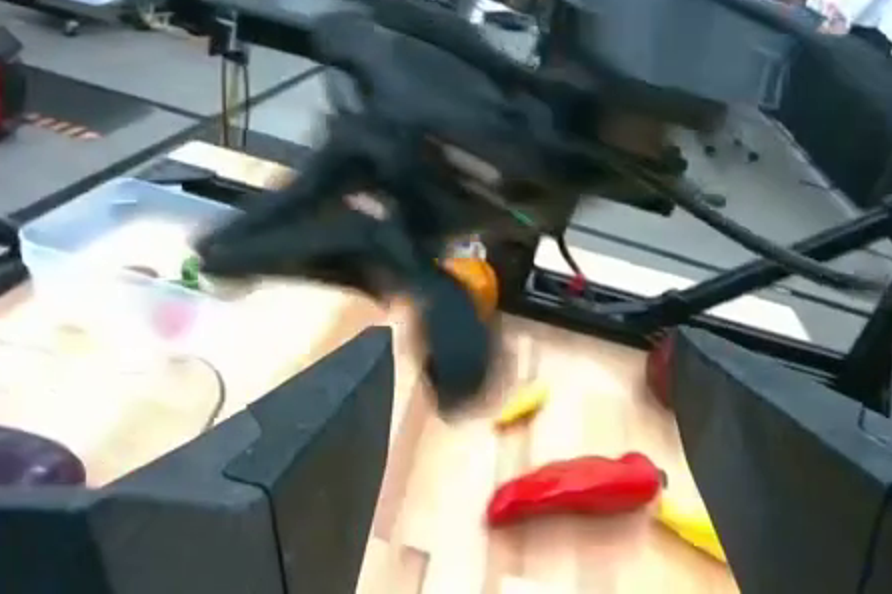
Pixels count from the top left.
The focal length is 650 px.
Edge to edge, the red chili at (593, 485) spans 3.2 centimetres.
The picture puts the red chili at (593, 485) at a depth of 42.3 centimetres.
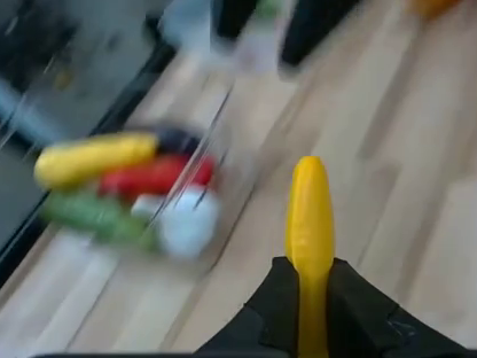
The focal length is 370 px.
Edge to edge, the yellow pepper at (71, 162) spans 4.0 centimetres.
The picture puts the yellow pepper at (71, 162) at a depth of 36.5 centimetres.
